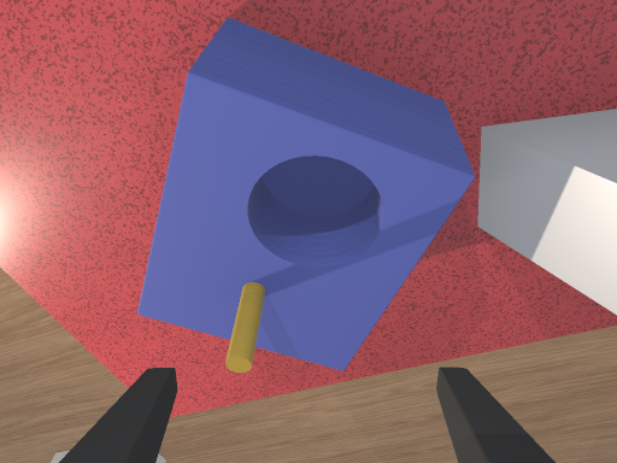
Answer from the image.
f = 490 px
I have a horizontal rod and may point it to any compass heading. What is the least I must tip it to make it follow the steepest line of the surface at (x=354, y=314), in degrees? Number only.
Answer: 0
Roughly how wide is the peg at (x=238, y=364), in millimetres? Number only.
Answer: 9
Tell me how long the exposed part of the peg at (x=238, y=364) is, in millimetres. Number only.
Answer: 36
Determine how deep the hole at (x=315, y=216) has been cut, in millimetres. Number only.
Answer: 33
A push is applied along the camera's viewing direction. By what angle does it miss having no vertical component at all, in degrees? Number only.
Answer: 52
